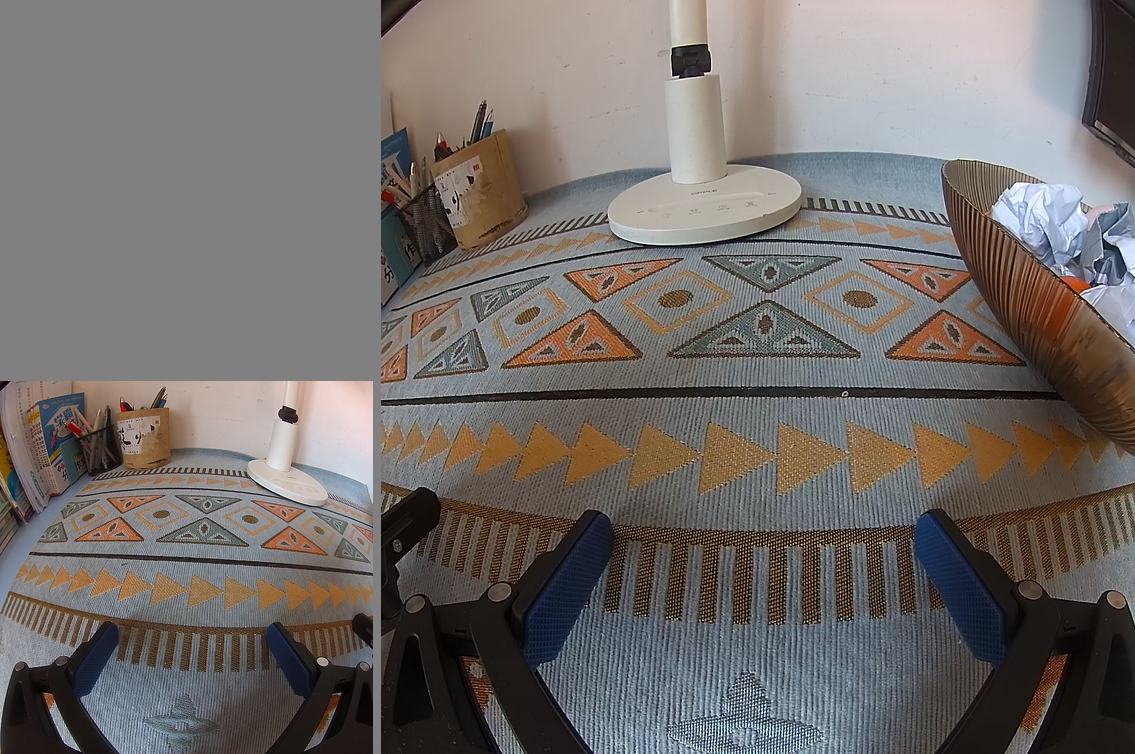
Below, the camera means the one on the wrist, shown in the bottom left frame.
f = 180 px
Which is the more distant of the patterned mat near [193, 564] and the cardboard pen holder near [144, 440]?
The cardboard pen holder.

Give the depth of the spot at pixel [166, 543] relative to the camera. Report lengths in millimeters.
Around 162 millimeters.

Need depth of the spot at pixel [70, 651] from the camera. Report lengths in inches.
Around 3.9 inches.

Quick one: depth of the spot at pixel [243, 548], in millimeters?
Around 157 millimeters.

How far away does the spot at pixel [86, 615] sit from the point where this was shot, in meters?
Around 0.118 meters.

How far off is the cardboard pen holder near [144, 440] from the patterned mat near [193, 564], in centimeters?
Around 24.4 centimeters.

